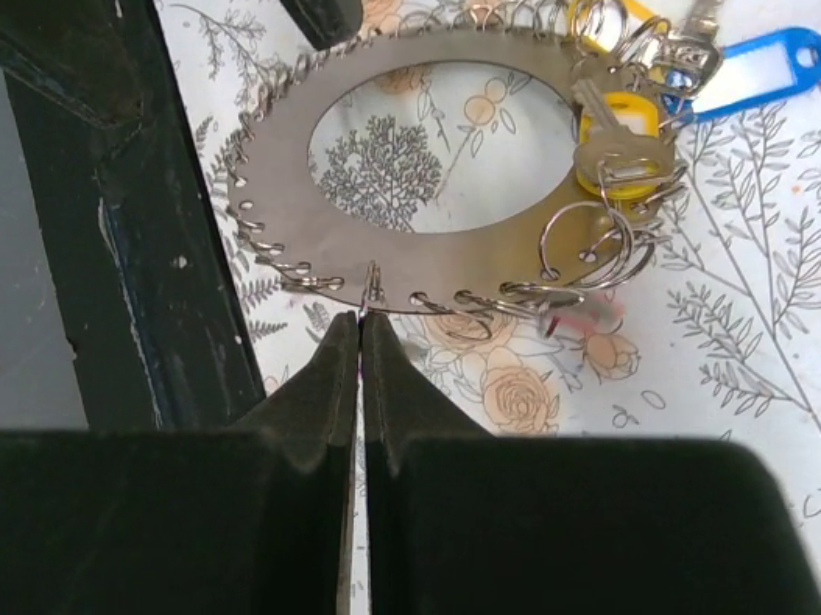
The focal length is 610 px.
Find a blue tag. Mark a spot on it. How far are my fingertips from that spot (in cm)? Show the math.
Where the fingertips would meet: pixel (362, 327), depth ≈ 14.9 cm
Blue tag: pixel (764, 70), depth ≈ 20.0 cm
Ahead = object depth - fingertip depth = 20.0 - 14.9 = 5.1 cm
Right of the fingertips ≈ 13.2 cm
Down from the fingertips ≈ -7.8 cm
Straight-line distance = √(ahead² + right² + down²) = √(5.1² + 13.2² + (-7.8)²) = 16.2 cm
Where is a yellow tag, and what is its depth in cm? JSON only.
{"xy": [636, 112], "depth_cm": 18.9}
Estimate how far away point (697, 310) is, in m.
0.209
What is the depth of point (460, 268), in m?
0.162
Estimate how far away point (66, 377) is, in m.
0.352
